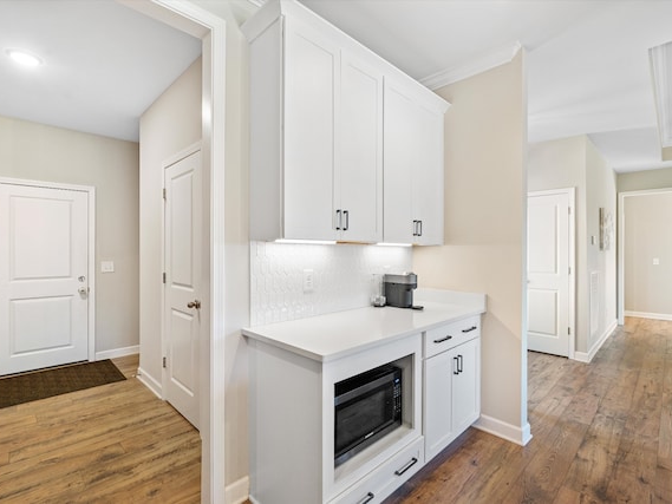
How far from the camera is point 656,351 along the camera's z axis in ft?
15.1

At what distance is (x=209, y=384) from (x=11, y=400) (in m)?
2.68

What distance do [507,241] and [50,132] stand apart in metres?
4.86

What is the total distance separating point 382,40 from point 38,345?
15.3 ft

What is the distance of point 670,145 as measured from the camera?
481 centimetres

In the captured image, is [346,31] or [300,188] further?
[346,31]

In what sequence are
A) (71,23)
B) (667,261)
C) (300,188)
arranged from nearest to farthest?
(300,188)
(71,23)
(667,261)

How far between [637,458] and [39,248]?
18.7ft

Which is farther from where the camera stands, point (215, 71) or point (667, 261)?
point (667, 261)

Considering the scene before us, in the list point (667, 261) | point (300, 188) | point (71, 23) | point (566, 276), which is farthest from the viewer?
point (667, 261)

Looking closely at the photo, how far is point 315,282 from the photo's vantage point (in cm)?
233

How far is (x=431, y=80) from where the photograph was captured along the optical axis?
9.62 feet

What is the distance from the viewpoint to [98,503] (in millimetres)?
1896

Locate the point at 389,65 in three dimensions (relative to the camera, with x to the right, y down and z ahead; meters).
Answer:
(0.35, -1.22, 2.28)

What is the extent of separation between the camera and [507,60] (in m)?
2.53

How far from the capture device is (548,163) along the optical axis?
4.51m

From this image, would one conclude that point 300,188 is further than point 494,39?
No

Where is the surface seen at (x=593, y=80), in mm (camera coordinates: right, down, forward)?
(2216, -1473, 2971)

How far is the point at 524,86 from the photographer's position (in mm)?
2498

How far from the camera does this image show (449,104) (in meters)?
2.84

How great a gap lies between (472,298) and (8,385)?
4.47m

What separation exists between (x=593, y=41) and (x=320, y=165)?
2.18 metres

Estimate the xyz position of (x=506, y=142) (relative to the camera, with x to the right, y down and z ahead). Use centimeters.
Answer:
(125, -81, 255)
